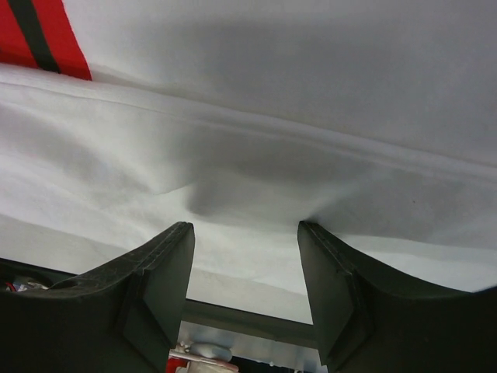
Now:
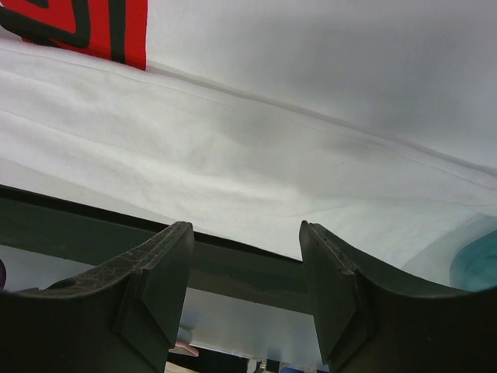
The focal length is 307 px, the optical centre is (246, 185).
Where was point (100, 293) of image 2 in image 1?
on the gripper
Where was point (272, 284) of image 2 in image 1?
[288, 333]
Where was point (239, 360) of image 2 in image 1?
[280, 366]
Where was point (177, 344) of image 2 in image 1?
[219, 362]
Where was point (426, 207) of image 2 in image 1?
hidden
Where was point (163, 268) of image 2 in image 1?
on the gripper
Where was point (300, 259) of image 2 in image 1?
[306, 324]
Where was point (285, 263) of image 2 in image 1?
[295, 324]
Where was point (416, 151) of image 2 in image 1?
hidden
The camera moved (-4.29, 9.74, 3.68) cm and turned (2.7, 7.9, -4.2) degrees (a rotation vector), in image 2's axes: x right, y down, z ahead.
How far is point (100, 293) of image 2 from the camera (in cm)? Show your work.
In image 1: it moves with the camera, so can't triangulate
Estimated depth ~ 6.1 cm
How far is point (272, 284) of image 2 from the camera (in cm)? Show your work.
In image 1: (288, 333)
Lens distortion: small
With the camera's turn undone = (288, 333) rotated by (-2.7, -7.9, 4.2) degrees = (234, 351)
Shift in y = 351 - 284 = 67 px
Pixels from centre = 351 - 185 = 166 px
Depth = (focal length * move down - pixels from centre * move ahead) / shift = (307 * 9.74 - 166 * 3.68) / 67 = (2990.18 - 610.88) / 67 = 2379.3 / 67 = 35.5 cm
